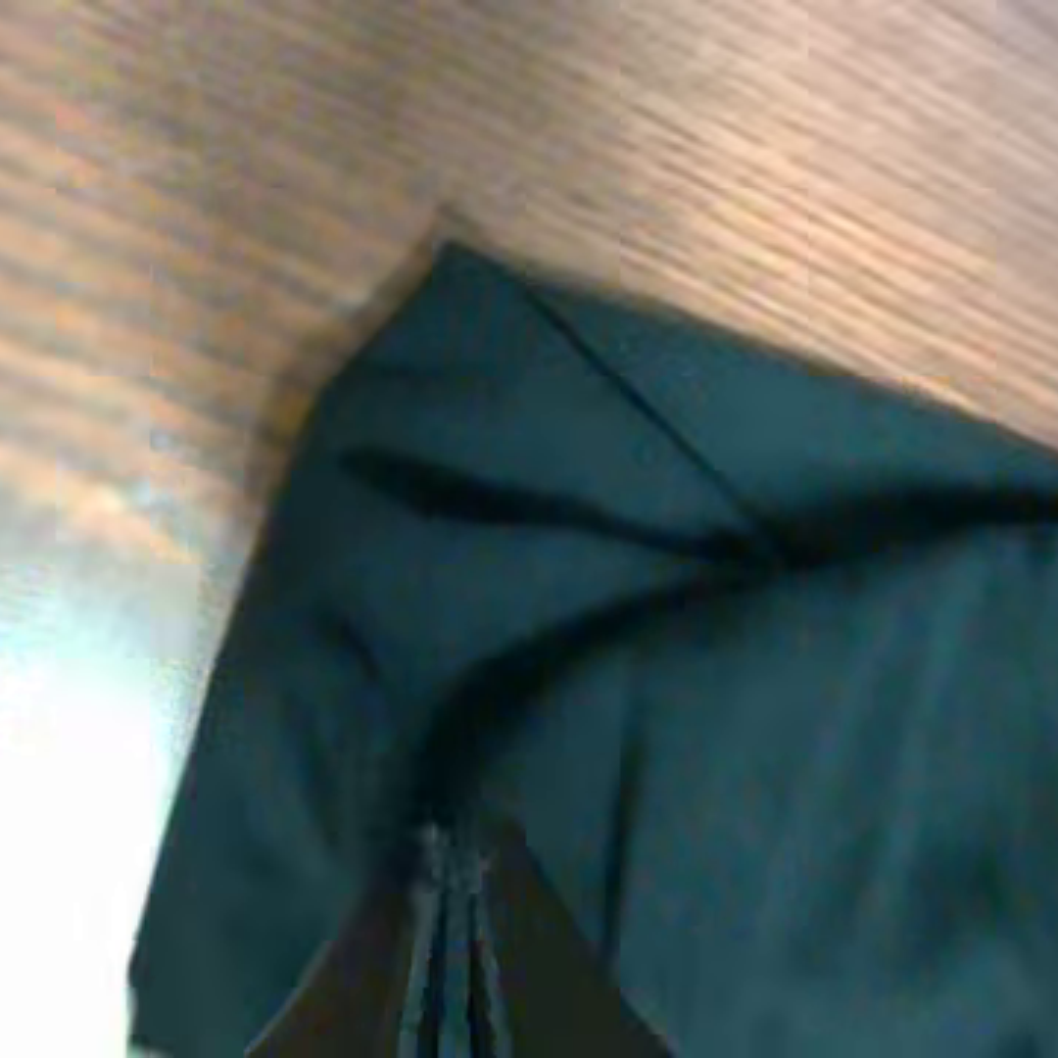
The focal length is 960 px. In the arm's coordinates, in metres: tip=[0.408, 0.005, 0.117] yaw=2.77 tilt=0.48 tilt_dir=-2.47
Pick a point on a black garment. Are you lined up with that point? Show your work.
Black garment: pixel (865, 692)
Spot straight below the gripper: (292, 654)
Offset right in the image: about 0.147 m
Offset up in the image: about -0.014 m
Image right, in the arm's axes = (cos(yaw), sin(yaw)) = (cos(2.77), sin(2.77)) = (-0.932, 0.363)
Image up, in the arm's axes = (-sin(yaw), cos(yaw)) = (-0.363, -0.932)
Move = offset right * image right + offset up * image up = 0.147 * (-0.932, 0.363) + (-0.014) * (-0.363, -0.932) = (-0.132, 0.066) m
Target = tip + move = (0.408, 0.005) + (-0.132, 0.066) = (0.276, 0.071) m
Distance to move = sqrt((-0.132)^2 + 0.066^2) = 0.148 m
Lined up (within 0.02 m)? 0.148 >= 0.02, so no
